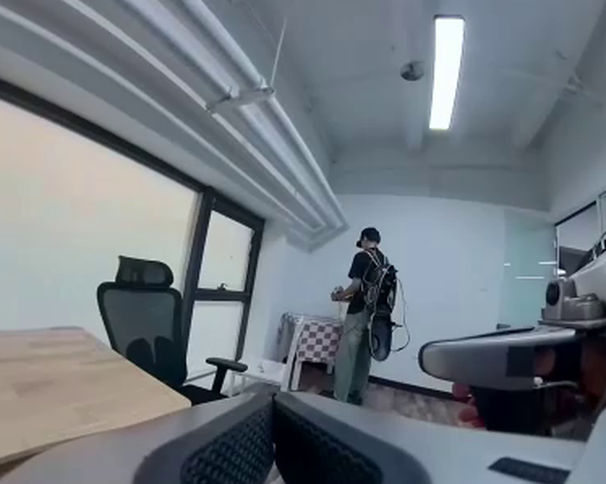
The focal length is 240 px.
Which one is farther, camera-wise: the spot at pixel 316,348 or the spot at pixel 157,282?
spot at pixel 316,348
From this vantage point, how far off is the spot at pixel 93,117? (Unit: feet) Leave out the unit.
3.0
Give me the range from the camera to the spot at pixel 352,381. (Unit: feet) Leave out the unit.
7.1
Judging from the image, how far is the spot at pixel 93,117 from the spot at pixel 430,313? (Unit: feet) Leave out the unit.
11.5
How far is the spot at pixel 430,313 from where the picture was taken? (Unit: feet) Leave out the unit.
9.1
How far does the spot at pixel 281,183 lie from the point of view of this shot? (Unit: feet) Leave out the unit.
7.2
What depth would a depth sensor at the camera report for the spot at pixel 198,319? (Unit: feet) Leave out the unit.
6.1
